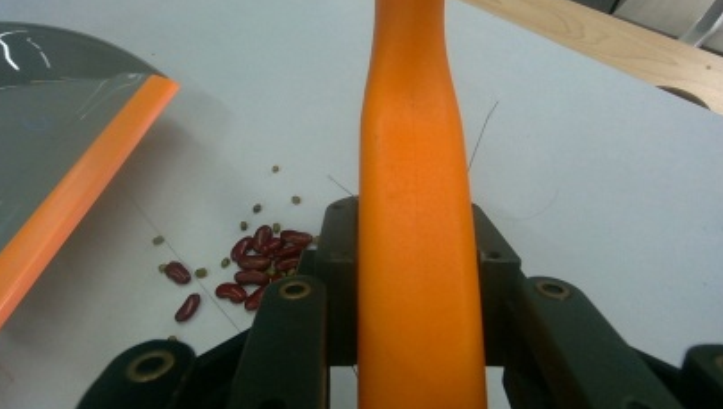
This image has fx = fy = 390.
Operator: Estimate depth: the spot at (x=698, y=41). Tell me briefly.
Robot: Close to 1.278 m.
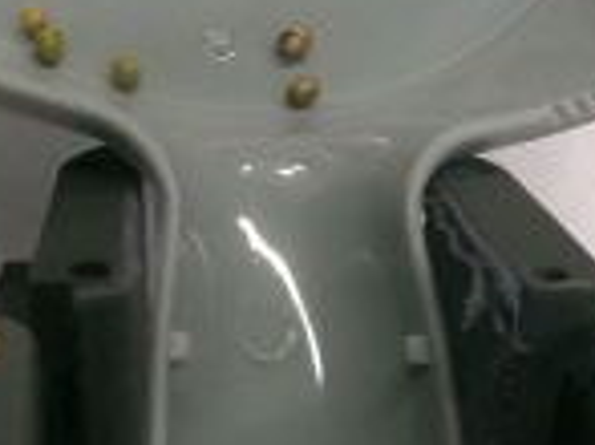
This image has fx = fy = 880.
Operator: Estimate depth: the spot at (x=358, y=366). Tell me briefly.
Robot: Close to 0.093 m.
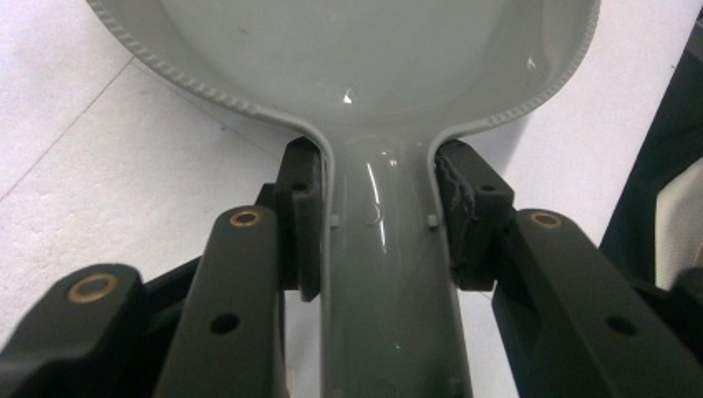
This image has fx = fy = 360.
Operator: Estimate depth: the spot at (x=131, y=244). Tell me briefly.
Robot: Close to 0.123 m.
